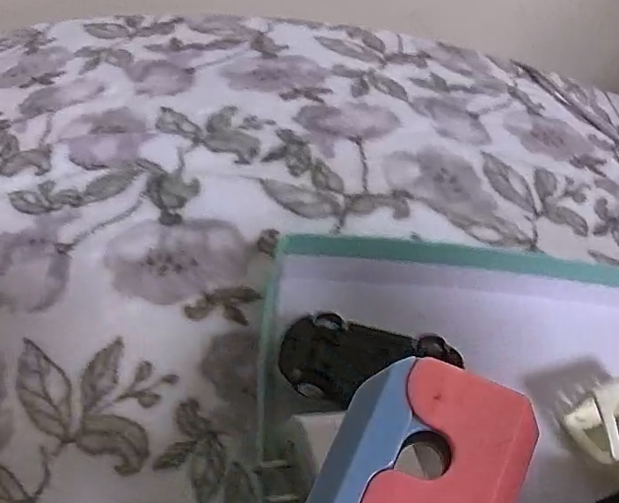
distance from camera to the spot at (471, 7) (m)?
The depth is 0.48 m.
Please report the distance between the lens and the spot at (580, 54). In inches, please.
Its depth is about 20 in.
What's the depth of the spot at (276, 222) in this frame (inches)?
Its depth is about 11 in.
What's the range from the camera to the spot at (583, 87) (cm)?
Estimated at 47 cm.
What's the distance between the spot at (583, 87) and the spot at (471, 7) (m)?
It comes to 0.13 m.
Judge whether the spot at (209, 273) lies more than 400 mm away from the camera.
No
